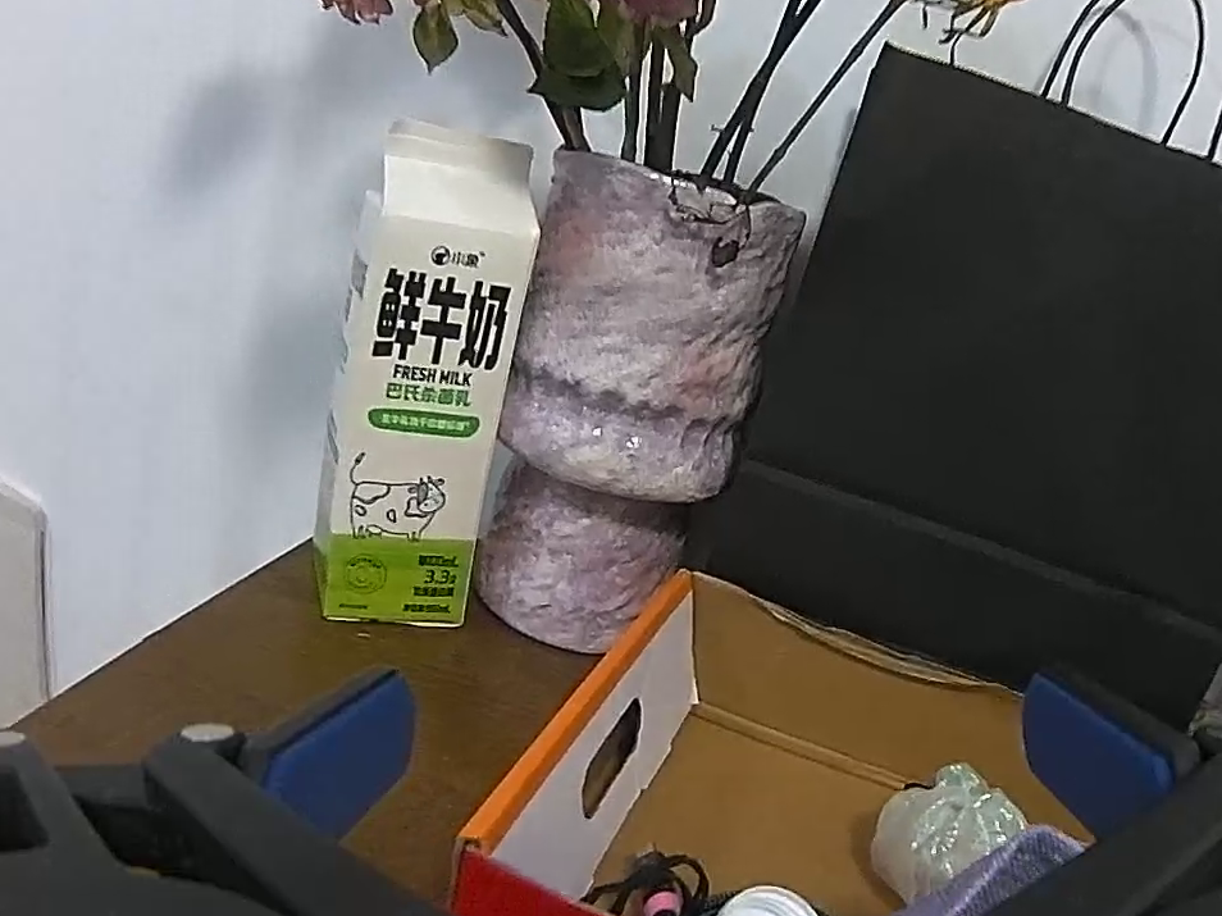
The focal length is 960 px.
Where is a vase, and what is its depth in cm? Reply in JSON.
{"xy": [657, 276], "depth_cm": 41.2}
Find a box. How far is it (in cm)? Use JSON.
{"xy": [742, 738], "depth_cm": 44.1}
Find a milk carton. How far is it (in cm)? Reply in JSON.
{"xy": [451, 229], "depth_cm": 39.2}
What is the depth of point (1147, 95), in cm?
47.1
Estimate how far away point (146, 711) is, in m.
0.32
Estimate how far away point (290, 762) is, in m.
0.10
